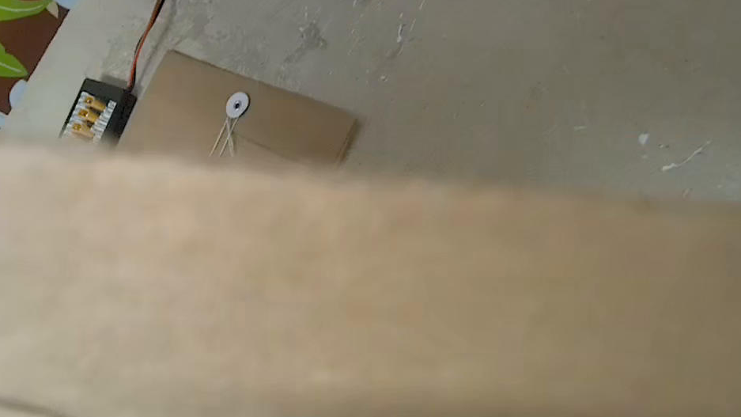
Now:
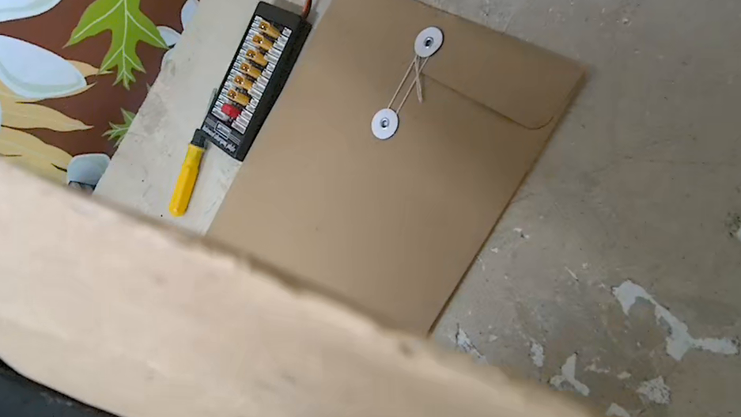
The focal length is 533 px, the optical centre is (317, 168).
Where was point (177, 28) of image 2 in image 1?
[4, 109]
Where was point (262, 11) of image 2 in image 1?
[88, 87]
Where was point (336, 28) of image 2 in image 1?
[158, 99]
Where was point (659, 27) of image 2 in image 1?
[405, 81]
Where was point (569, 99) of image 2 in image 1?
[347, 142]
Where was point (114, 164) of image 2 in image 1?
out of view
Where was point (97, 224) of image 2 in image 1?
moved
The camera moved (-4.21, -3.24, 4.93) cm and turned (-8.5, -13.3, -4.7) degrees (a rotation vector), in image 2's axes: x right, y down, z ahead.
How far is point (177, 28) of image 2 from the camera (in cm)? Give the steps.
Match in image 1: (4, 109)
Lens distortion: small, but non-square pixels can throw off triangulation
Depth by eye ~ 70.3 cm
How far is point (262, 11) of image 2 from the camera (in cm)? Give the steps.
Match in image 1: (88, 87)
Lens distortion: small, but non-square pixels can throw off triangulation
Depth by eye ~ 53.7 cm
